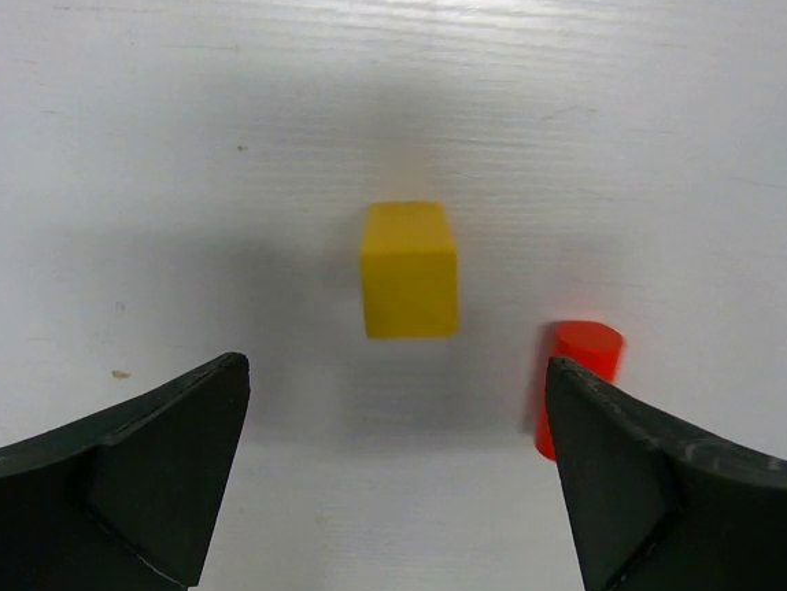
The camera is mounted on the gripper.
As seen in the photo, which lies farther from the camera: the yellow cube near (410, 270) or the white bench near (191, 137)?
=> Looks like the white bench.
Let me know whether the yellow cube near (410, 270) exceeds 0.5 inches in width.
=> yes
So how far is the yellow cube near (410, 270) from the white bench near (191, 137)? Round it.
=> I get 9 centimetres.
